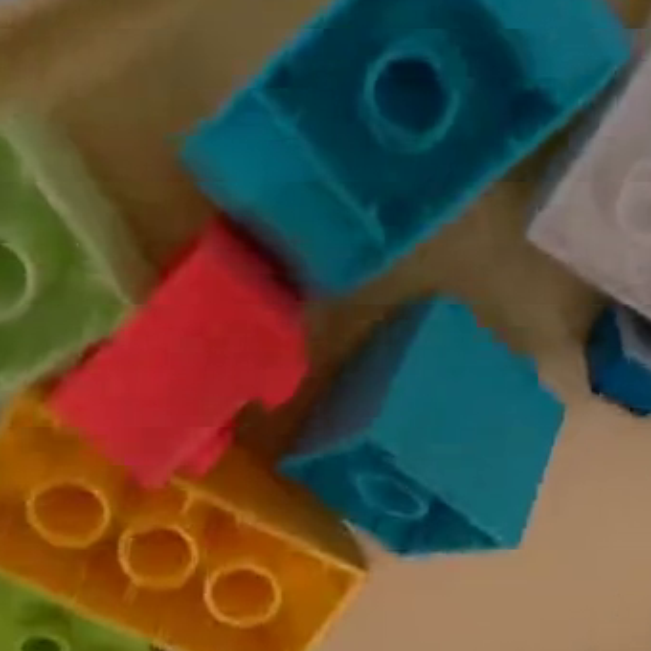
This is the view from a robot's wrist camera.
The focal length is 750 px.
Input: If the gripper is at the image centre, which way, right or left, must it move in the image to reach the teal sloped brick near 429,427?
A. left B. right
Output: B
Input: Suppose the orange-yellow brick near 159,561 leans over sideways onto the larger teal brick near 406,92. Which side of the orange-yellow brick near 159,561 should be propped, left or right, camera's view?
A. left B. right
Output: B
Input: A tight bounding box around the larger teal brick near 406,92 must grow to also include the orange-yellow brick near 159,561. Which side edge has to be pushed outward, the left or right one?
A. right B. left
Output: B
